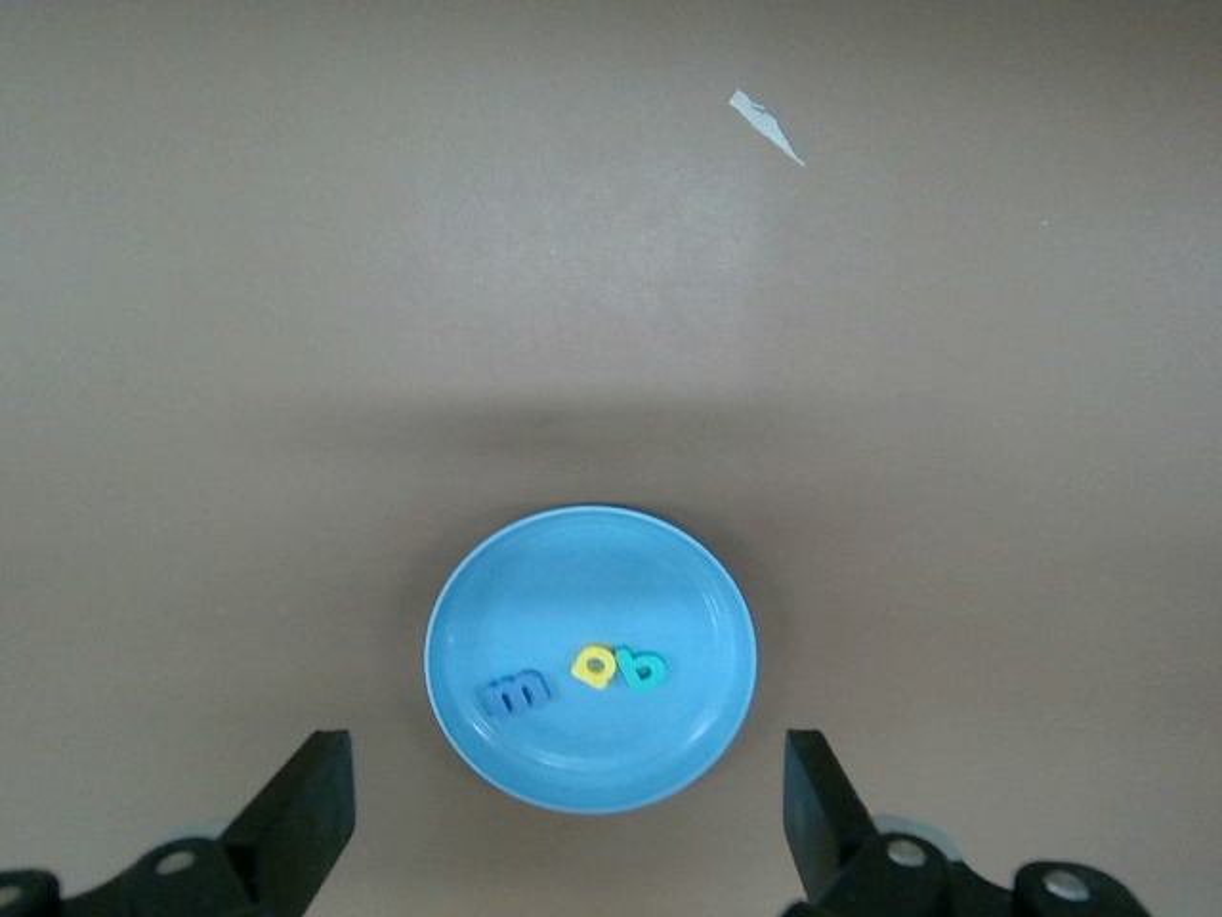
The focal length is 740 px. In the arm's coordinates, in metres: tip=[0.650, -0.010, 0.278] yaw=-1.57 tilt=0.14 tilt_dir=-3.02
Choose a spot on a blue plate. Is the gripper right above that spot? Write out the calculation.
Blue plate: at (592, 640)
Spot straight below the gripper: (591, 463)
Gap right in the picture ≈ -0.001 m
Gap up in the picture ≈ -0.110 m
Picture right, in the arm's axes = (cos(yaw), sin(yaw)) = (cos(-1.57), sin(-1.57)) = (0.001, -1.000)
Picture up, in the arm's axes = (-sin(yaw), cos(yaw)) = (1.000, 0.001)
Move = gap right · picture right + gap up · picture up = -0.001 · (0.001, -1.000) + (-0.110) · (1.000, 0.001) = (-0.110, 0.001) m
Goal = tip + move = (0.650, -0.010) + (-0.110, 0.001) = (0.540, -0.009) m
Distance to move = √((-0.110)² + 0.001²) = 0.110 m
Lined up (within 0.02 m)? 0.110 ≥ 0.02, so no
